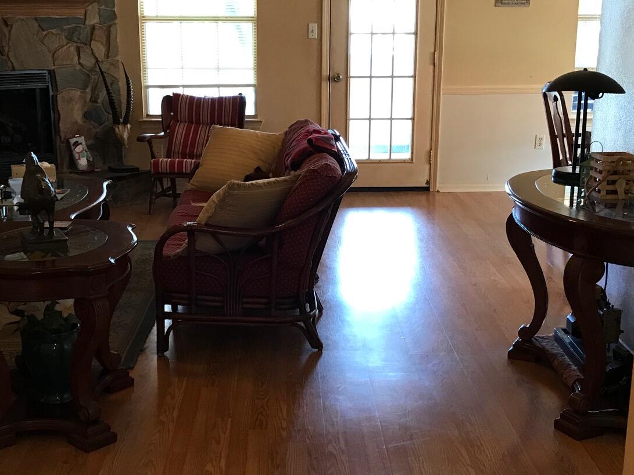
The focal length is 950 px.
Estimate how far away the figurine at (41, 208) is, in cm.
322.5
